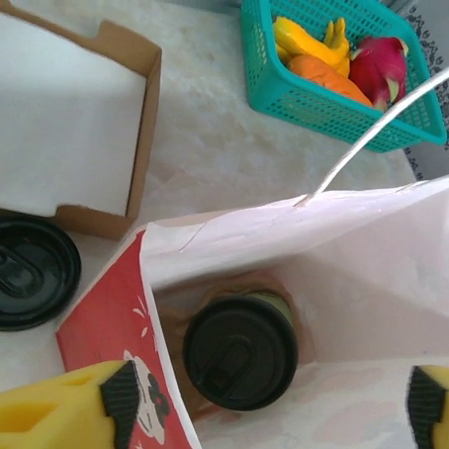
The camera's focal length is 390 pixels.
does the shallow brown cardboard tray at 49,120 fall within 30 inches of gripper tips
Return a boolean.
true
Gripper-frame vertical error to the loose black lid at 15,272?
down 3.3 inches
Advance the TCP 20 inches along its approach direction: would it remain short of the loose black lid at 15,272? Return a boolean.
false
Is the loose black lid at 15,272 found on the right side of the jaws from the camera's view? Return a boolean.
false
